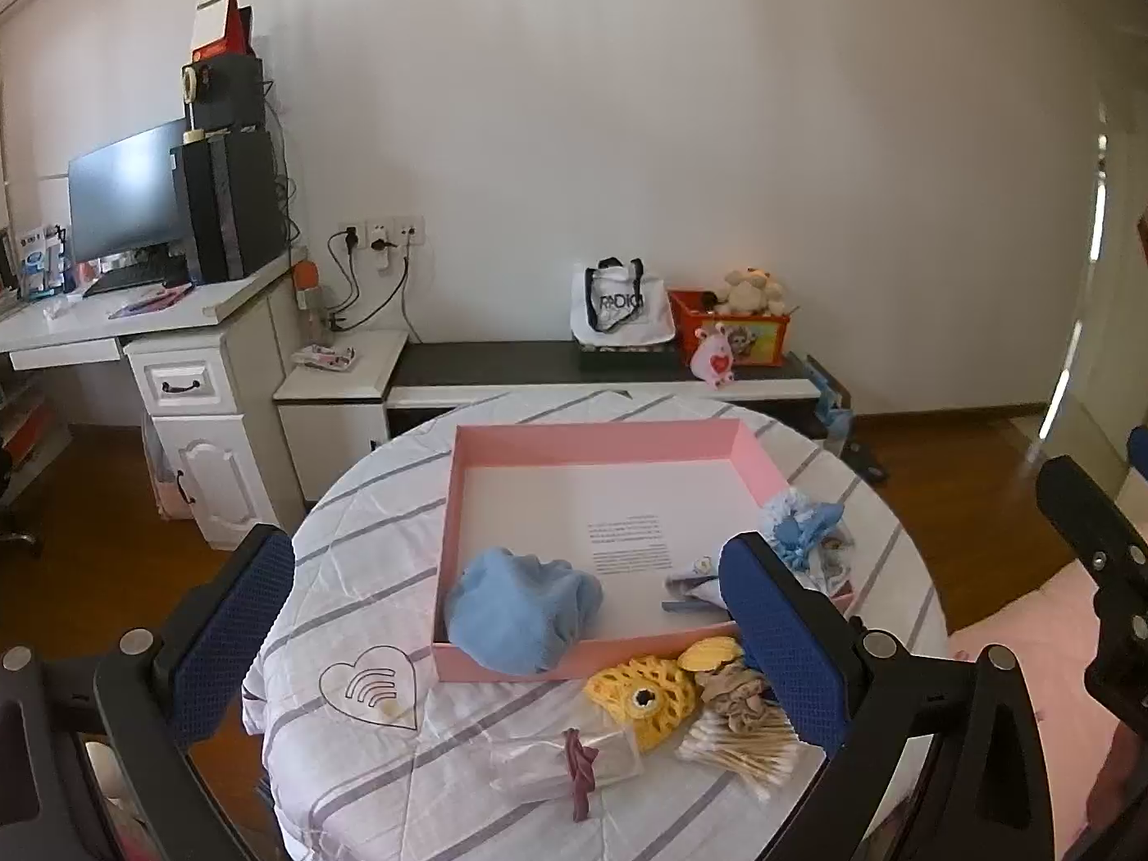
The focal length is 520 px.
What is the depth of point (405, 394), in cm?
140.6
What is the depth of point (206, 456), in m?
1.240
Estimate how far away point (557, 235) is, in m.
1.563
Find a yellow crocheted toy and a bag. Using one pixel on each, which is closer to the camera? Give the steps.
Yellow crocheted toy: pixel (645, 693), depth ≈ 27.5 cm
Bag: pixel (617, 307), depth ≈ 150.9 cm
Depths: 27.5 < 150.9
Closer to the camera: yellow crocheted toy
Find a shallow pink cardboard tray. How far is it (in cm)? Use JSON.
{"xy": [631, 503], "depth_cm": 46.3}
